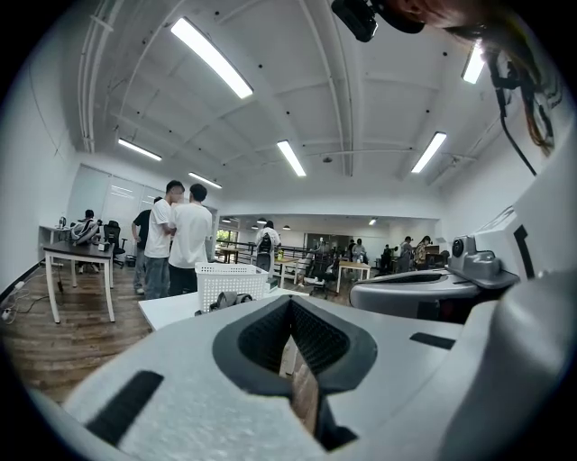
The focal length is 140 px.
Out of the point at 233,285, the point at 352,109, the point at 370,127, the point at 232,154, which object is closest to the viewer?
the point at 233,285

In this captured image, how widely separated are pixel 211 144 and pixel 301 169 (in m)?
2.97

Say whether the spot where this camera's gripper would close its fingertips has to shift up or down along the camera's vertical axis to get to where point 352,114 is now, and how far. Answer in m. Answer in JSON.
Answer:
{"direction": "up", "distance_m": 2.083}

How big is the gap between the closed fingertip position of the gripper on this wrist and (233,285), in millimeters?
568

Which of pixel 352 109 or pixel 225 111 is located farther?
pixel 225 111

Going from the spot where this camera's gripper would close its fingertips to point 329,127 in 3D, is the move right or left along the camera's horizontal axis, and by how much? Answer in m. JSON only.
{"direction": "right", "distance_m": 0.906}

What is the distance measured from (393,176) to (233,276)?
4952 mm

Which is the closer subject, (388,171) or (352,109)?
(352,109)

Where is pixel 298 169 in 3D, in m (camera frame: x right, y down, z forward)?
(0.241, -1.372, 2.970)

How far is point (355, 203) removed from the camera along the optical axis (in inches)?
152.91

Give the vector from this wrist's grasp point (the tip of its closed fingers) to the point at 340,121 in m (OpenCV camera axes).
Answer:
(0.973, -2.105, 1.972)

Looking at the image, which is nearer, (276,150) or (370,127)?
(370,127)

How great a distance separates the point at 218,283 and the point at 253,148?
4.23 m

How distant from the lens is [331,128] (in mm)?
2559

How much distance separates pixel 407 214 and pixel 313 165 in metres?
3.27

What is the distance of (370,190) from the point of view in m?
3.76

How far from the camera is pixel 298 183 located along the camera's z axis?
464.2cm

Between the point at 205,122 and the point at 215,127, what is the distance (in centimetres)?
27.6

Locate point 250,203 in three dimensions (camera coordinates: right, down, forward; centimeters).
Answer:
(-152.9, -105.9, 530.0)

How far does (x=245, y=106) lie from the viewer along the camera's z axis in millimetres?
2243

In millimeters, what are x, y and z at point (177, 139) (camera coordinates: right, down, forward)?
(-3341, -2723, 2961)

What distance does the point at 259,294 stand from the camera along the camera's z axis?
2.164ft

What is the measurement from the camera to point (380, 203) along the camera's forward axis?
3595mm

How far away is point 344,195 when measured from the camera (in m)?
4.03

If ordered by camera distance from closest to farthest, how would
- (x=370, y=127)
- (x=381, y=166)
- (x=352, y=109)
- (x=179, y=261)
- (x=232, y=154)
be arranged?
(x=179, y=261) → (x=352, y=109) → (x=370, y=127) → (x=381, y=166) → (x=232, y=154)

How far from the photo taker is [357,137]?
2.35m

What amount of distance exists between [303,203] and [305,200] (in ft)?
0.36
